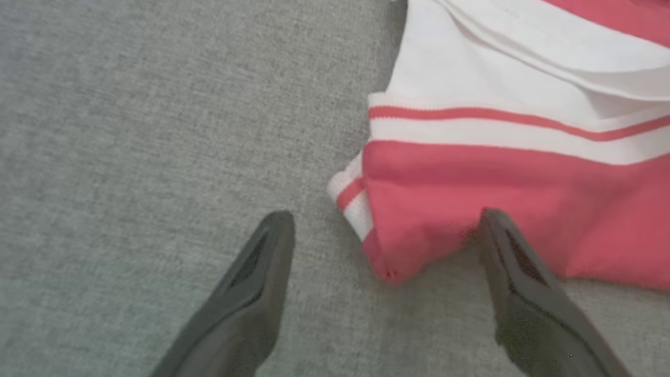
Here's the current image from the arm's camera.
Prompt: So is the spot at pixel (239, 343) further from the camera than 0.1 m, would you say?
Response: No

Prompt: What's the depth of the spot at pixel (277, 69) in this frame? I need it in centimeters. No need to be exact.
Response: 15 cm

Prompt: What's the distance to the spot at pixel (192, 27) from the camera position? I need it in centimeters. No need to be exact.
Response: 14 cm

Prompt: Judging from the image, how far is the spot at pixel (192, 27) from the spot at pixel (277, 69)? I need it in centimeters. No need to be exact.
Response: 3 cm

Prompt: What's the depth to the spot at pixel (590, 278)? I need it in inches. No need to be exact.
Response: 6 in

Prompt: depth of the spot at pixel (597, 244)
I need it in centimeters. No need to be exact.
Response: 14 cm

